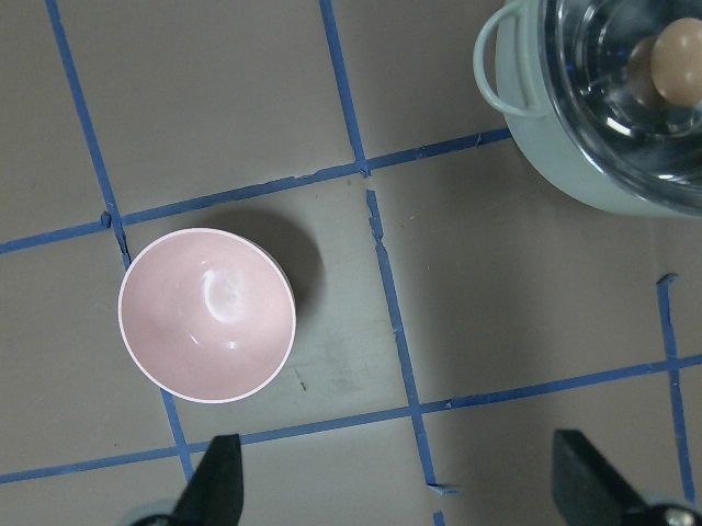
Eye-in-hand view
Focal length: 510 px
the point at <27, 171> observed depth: 48 cm
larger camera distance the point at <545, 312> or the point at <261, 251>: the point at <545, 312>
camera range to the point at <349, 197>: 46 cm
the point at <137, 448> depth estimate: 52 cm
